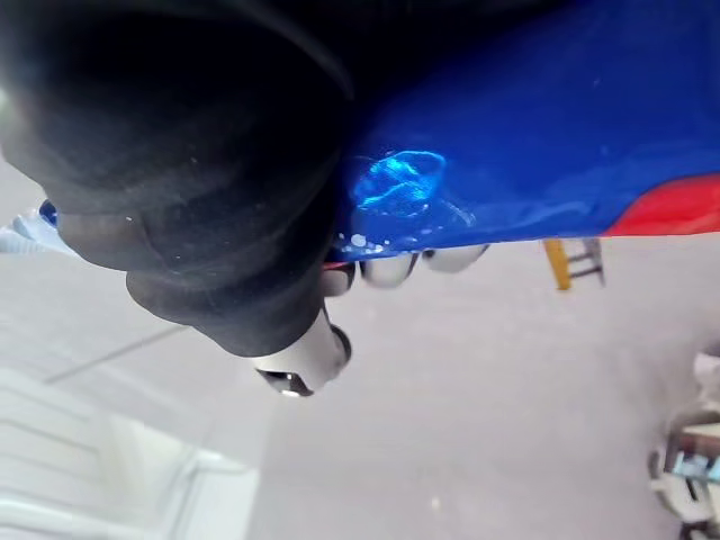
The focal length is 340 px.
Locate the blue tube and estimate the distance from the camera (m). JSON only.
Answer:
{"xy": [539, 125], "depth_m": 0.064}

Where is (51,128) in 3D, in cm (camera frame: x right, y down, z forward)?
(-4.3, -2.2, 4.8)

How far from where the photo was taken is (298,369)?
100mm

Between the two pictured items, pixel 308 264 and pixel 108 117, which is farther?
pixel 308 264

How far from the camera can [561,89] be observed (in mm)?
60

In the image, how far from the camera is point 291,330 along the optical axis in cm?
8.6

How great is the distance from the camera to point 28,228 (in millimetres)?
110

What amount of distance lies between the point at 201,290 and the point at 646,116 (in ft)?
0.291

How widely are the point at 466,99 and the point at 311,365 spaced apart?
0.078m

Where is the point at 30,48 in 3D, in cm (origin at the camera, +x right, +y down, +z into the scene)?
(-4.0, -3.0, 4.2)

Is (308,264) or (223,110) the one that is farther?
(308,264)

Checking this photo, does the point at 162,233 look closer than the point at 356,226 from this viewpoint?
Yes

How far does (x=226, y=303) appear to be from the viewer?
0.070 metres

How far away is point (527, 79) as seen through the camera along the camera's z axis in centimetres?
6.1

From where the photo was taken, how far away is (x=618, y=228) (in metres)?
0.073

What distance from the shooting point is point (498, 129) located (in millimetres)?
65

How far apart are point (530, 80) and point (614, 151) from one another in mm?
21
